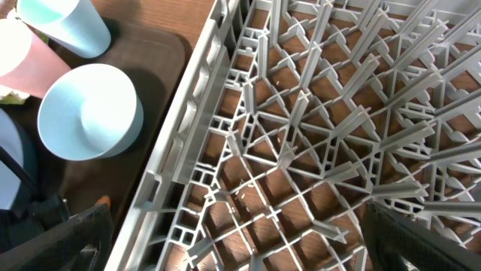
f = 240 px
1. For a loop over y counting up from 0 in top-left-origin pixel coordinates, which is reached first, the light blue cup @ x=91, y=112 or the pink cup @ x=32, y=67?
The pink cup
2. Would packing the light blue cup @ x=91, y=112 away shrink the tally of items left of the gripper in the camera's view?
Yes
